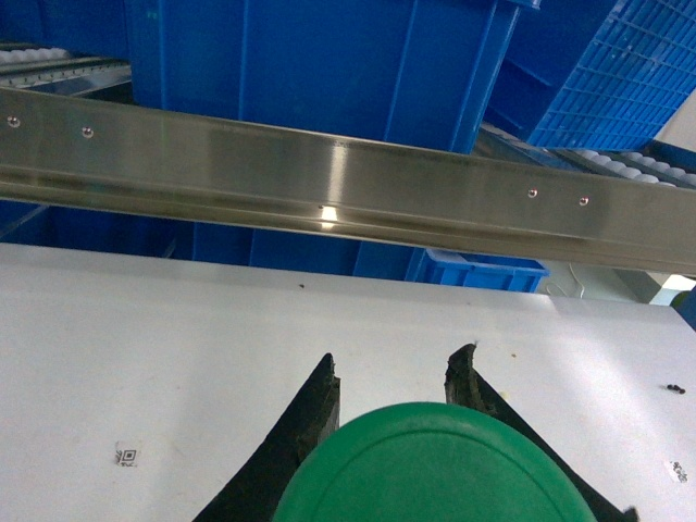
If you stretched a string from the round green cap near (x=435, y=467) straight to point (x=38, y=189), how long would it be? Just about 45.0 centimeters.
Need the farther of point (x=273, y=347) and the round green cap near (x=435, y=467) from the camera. The farther one is point (x=273, y=347).
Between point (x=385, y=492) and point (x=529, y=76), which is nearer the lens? Point (x=385, y=492) sits closer.
